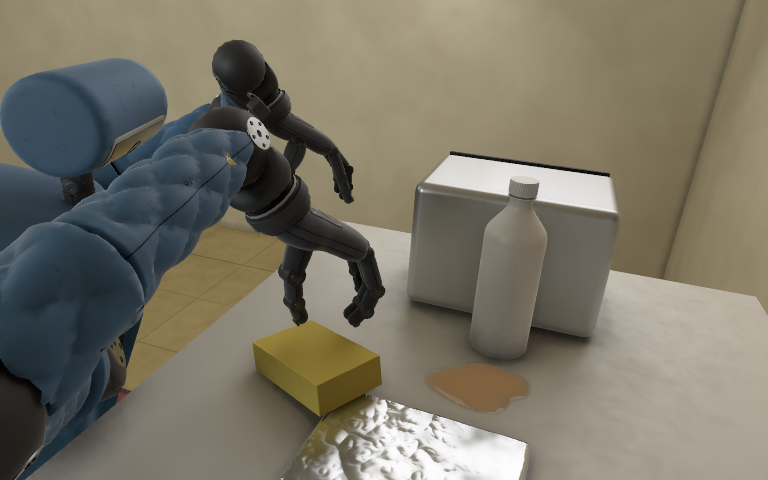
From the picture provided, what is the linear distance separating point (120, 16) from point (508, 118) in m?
2.18

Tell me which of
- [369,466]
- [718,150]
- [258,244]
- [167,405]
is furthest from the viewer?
[258,244]

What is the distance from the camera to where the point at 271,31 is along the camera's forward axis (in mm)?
2745

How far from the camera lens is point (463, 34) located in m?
2.46

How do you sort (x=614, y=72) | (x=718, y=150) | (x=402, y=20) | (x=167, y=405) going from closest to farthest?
(x=167, y=405) → (x=718, y=150) → (x=614, y=72) → (x=402, y=20)

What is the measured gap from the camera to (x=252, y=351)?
0.65 m

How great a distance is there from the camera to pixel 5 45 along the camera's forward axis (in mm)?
3325

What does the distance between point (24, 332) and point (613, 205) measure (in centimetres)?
62.1

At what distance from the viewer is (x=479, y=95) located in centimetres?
253.2

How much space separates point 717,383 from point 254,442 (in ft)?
1.76

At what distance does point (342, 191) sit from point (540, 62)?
1.85 meters

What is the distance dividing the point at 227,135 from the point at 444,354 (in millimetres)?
380

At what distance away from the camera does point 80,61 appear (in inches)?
125.56

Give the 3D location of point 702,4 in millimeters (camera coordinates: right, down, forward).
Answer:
(1249, -923, 2135)

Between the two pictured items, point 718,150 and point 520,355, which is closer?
point 520,355

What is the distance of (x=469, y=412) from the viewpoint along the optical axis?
1.892 ft

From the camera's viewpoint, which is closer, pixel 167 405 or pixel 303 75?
pixel 167 405

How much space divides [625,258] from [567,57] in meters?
0.97

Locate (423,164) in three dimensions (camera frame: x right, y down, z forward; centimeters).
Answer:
(19.9, -38.0, 274.2)

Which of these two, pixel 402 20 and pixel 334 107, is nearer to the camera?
pixel 402 20

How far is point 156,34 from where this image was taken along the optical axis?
2962 millimetres

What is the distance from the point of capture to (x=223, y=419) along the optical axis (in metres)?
0.55

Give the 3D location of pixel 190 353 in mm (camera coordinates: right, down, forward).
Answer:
(-228, 134, 642)
